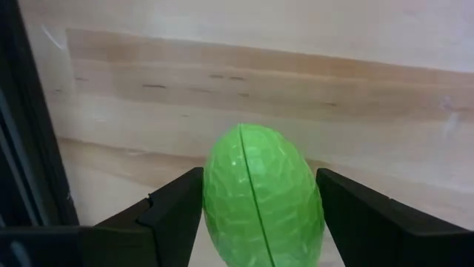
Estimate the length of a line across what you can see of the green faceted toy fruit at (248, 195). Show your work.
Real span ≈ 4.4 cm
Opposite edges: (203, 195), (320, 195)
Span in pixels = 320 − 203 = 117 px
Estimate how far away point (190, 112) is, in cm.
12.5
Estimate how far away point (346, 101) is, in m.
0.10
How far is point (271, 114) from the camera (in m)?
0.11
